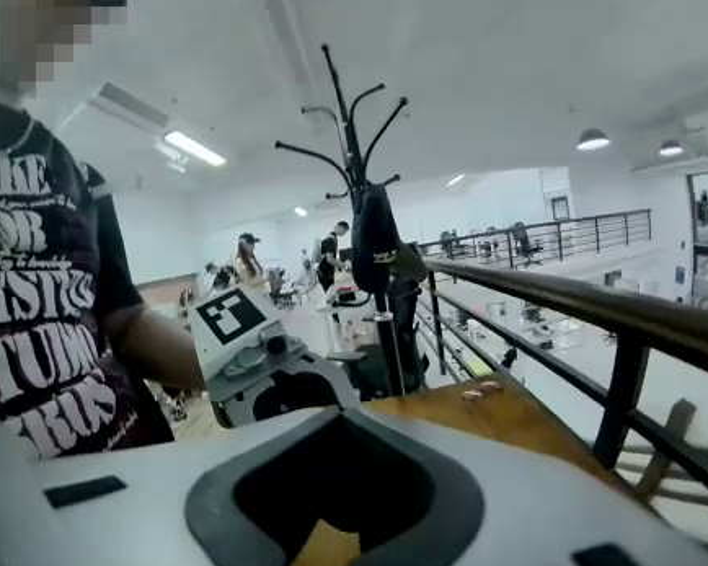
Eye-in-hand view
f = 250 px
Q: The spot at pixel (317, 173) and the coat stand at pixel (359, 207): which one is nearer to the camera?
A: coat stand at pixel (359, 207)
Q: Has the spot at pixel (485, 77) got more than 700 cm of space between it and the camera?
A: Nope.
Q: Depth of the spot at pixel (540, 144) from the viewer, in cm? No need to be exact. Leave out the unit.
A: 365
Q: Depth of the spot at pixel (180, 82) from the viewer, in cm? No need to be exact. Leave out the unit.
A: 195
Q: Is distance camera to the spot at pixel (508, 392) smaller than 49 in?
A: Yep.
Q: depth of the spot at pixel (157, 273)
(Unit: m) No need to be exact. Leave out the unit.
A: 3.25
